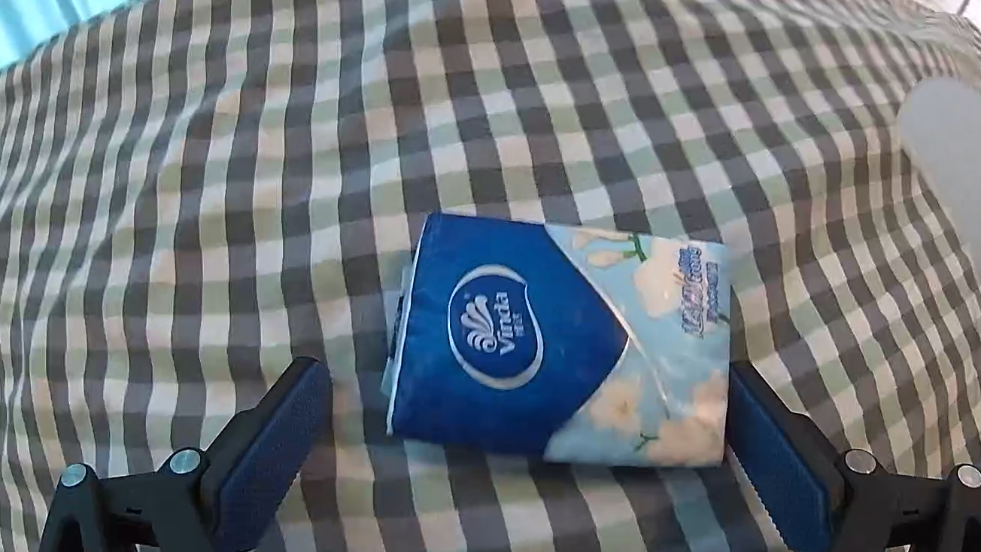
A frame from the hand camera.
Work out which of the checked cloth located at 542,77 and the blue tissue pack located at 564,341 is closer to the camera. blue tissue pack
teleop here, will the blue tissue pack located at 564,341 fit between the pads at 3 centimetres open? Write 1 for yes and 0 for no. 0
